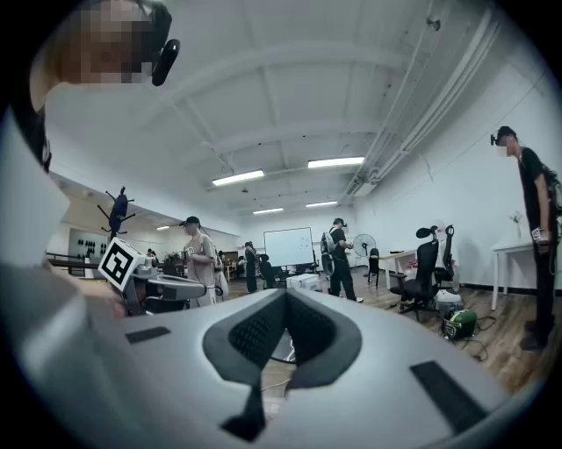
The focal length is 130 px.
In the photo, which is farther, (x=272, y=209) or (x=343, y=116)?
(x=272, y=209)

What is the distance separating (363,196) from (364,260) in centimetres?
289.5

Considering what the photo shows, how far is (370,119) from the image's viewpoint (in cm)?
229.8

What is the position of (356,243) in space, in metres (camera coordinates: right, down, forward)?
(2.574, 0.760, 4.390)

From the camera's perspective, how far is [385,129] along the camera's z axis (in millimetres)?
2233

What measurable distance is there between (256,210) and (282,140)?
3.280 meters

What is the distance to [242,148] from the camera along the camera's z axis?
116.59 inches

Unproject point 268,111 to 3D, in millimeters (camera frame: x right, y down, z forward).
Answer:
(-345, -2229, 2192)

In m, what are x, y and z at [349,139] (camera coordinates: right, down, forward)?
(1.653, -2.118, 2.871)

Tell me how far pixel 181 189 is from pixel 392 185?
6.031m

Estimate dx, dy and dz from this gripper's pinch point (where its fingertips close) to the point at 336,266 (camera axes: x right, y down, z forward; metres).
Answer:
(1.003, 0.800, 2.293)

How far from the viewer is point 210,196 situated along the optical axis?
429.0 cm

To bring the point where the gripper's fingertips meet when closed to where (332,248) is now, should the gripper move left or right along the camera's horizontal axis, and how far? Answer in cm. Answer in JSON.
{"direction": "right", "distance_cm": 93.1}

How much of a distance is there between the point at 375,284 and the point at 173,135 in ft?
20.136

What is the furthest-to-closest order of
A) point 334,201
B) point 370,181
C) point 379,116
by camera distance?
point 334,201, point 370,181, point 379,116

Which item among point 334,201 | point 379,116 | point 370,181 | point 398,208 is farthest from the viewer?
point 334,201

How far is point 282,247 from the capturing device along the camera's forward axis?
327.0 cm

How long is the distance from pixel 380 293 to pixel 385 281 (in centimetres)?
96.5

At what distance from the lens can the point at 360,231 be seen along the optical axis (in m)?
5.483

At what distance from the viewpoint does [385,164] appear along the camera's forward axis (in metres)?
2.610

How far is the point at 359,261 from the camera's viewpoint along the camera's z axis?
561.6 centimetres

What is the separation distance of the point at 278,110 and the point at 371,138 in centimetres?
244.5

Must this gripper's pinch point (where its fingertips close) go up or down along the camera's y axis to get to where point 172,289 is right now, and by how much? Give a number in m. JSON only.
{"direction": "down", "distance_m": 0.061}

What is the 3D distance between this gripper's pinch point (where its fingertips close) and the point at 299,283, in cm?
187.5

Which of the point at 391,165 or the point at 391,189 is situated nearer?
the point at 391,165

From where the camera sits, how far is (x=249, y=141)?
8.600ft
